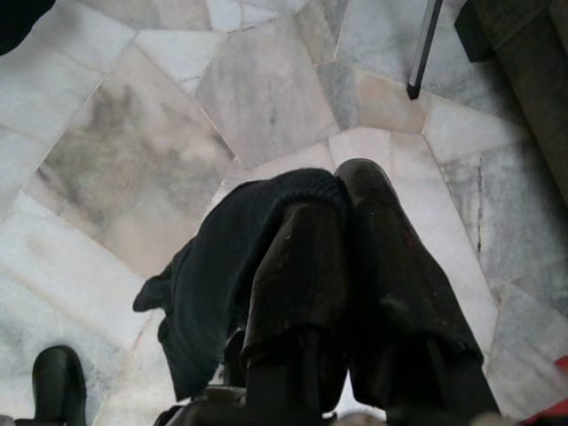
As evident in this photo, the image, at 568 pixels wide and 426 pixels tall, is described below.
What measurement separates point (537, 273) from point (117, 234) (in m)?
0.880

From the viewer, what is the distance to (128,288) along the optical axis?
629 mm

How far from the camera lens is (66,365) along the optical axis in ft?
1.848

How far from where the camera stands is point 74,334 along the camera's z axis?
1.961 ft

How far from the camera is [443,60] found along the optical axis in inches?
35.03

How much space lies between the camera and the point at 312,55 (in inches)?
32.56

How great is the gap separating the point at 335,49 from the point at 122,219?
605 millimetres

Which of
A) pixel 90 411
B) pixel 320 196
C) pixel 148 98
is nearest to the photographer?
pixel 320 196

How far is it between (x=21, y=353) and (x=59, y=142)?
37.5 cm

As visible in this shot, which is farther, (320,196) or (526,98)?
(526,98)

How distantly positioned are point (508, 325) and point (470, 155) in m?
0.380

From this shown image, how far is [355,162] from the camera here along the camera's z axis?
9.3cm

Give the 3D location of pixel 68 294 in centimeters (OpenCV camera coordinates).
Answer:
(-37.5, 14.9, 61.1)

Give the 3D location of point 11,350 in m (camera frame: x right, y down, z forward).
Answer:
(-0.447, 0.232, 0.577)

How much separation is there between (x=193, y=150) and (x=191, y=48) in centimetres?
24.2

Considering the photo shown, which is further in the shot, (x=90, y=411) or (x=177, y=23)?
(x=177, y=23)

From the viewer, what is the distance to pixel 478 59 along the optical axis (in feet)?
2.929

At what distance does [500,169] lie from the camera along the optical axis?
840 millimetres

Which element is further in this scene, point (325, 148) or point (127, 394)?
point (325, 148)

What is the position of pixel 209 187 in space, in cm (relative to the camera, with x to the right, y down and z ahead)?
(-14.9, -3.9, 70.1)

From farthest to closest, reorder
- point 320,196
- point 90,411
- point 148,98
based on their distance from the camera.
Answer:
point 148,98 > point 90,411 > point 320,196

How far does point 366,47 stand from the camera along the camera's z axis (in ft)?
2.820

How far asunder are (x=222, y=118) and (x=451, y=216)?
538 millimetres
